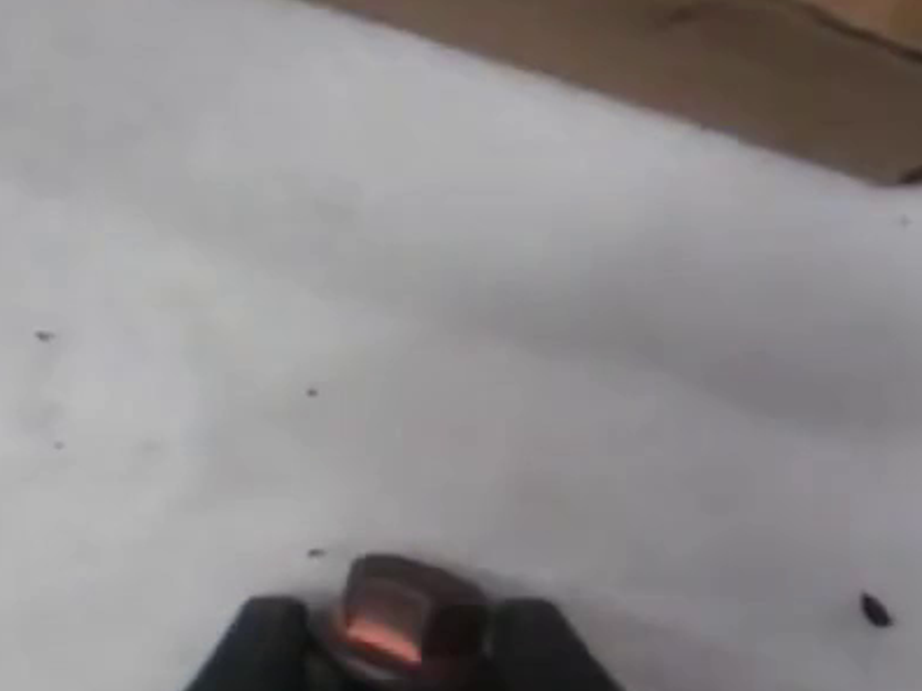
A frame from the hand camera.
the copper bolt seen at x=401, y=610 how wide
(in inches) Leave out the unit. 0.6
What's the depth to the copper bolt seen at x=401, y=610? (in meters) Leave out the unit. 0.113
